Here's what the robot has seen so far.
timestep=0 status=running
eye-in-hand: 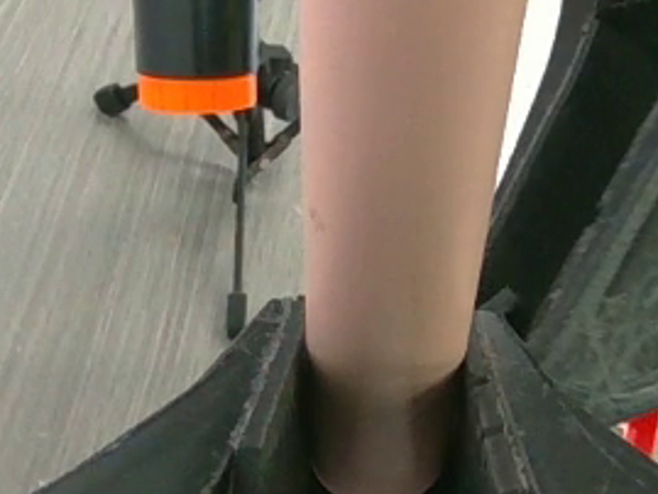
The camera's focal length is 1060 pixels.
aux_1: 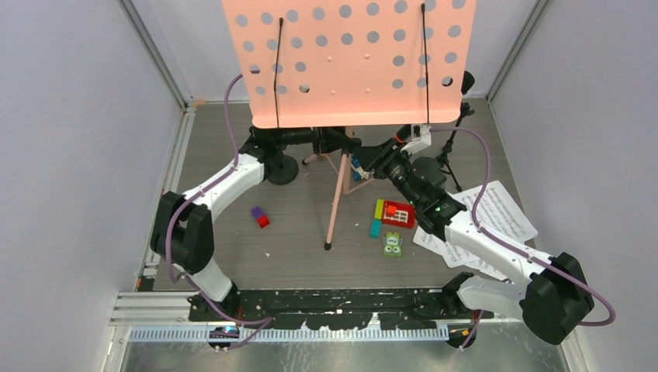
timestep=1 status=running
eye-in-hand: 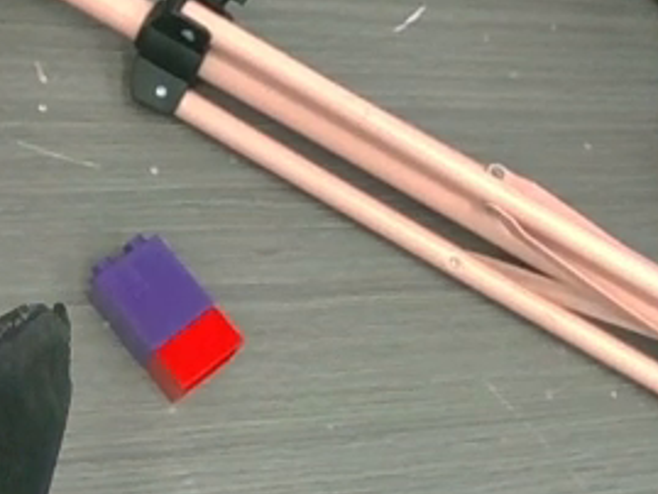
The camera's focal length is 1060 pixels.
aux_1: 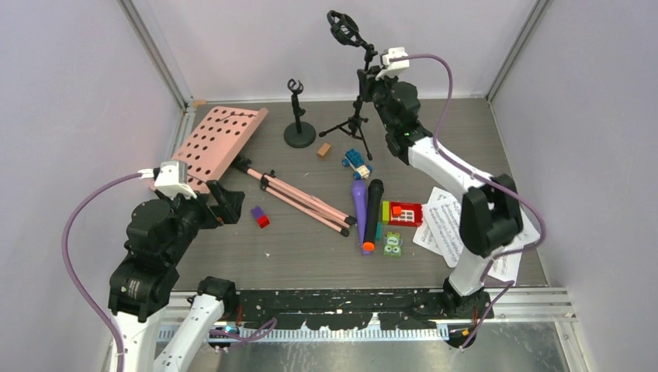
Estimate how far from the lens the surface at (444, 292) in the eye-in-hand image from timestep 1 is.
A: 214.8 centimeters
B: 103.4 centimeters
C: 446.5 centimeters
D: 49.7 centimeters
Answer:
D
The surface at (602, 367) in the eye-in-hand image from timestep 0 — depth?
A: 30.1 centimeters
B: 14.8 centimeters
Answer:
B
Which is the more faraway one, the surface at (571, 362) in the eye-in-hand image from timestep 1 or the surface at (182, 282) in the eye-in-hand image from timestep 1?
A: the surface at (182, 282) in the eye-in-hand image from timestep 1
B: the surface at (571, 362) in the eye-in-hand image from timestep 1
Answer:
B
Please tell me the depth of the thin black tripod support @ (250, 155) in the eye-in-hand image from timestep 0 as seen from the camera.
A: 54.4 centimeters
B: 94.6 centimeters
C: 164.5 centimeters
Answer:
A
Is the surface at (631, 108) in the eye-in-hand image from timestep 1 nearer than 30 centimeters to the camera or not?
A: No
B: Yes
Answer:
A
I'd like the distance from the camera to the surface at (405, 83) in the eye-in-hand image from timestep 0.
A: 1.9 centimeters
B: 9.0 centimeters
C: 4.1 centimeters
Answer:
B
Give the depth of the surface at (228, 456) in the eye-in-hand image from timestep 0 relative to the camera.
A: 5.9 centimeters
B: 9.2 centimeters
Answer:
B
